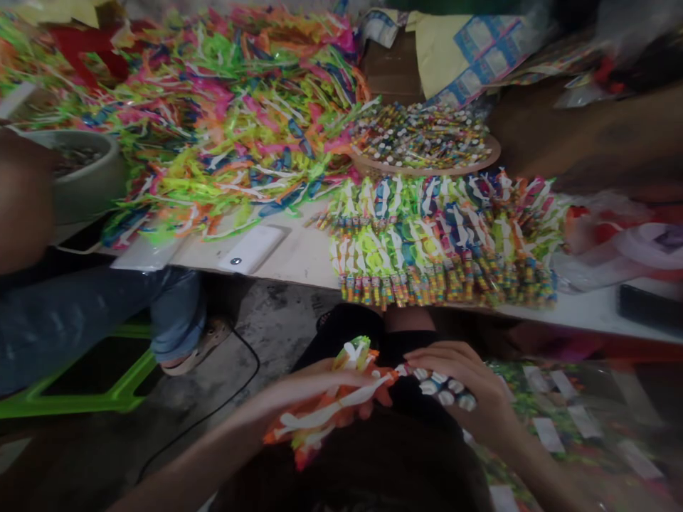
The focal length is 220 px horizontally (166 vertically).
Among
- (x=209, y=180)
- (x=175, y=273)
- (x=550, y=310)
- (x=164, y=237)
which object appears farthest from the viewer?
(x=175, y=273)

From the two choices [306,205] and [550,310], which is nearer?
[550,310]

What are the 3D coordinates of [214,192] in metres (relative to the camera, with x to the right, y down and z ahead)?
(-0.317, -0.212, 0.575)

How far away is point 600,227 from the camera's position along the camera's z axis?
0.497 meters

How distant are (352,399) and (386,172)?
0.530 metres

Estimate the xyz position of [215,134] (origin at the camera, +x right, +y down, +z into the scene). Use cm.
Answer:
(-30.0, -38.9, 55.2)

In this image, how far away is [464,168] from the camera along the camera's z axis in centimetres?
47.7

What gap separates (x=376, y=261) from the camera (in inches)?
16.06

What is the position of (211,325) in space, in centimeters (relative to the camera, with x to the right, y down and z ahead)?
(-47.4, 33.8, 84.3)

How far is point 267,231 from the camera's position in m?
0.493

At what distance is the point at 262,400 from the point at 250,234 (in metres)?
0.386

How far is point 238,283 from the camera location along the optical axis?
0.988 meters

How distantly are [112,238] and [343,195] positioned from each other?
20.64 inches

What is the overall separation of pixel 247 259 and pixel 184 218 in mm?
231

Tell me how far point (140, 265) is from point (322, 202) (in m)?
0.440

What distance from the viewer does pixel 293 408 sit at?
21.6 cm

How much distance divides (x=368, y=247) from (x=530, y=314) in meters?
0.330

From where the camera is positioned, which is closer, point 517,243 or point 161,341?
point 517,243

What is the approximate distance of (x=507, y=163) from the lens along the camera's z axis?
56.1 centimetres

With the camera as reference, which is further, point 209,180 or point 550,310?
point 209,180

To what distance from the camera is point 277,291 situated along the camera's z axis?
1.029 m

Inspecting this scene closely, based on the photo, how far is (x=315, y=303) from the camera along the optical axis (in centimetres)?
98.5

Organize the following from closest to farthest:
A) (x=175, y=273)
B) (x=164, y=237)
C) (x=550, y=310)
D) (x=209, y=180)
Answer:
(x=550, y=310), (x=164, y=237), (x=209, y=180), (x=175, y=273)
